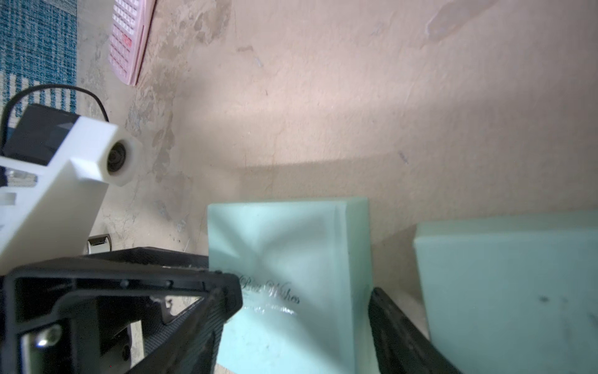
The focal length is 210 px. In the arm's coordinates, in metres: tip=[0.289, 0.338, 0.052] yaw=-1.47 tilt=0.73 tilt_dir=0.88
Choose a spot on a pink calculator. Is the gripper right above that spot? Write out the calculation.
Pink calculator: pixel (131, 16)
Going straight down, the gripper lands at: (297, 304)
Gap right in the picture ≈ -0.226 m
Gap up in the picture ≈ 0.231 m
Picture right, in the arm's axes = (cos(yaw), sin(yaw)) = (cos(-1.47), sin(-1.47)) = (0.101, -0.995)
Picture up, in the arm's axes = (-sin(yaw), cos(yaw)) = (0.995, 0.101)
Move = gap right * picture right + gap up * picture up = -0.226 * (0.101, -0.995) + 0.231 * (0.995, 0.101) = (0.207, 0.248) m
Target = tip + move = (0.289, 0.338) + (0.207, 0.248) = (0.496, 0.586) m
Distance to move = sqrt(0.207^2 + 0.248^2) = 0.323 m
Lined up (within 0.02 m)? 0.323 >= 0.02, so no
